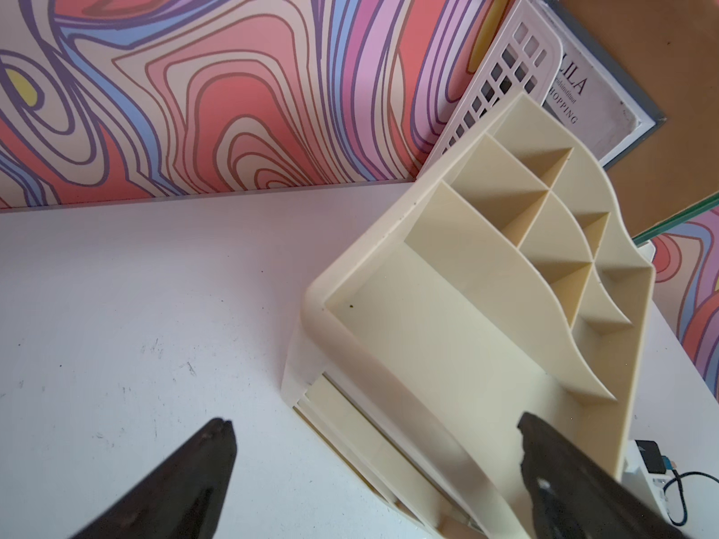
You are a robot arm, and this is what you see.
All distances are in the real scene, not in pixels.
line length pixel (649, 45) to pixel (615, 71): 0.027 m.
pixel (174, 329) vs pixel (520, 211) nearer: Pixel (520, 211).
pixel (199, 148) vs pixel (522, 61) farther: Pixel (199, 148).
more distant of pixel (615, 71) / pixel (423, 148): Pixel (423, 148).
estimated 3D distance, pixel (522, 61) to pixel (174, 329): 0.466 m.
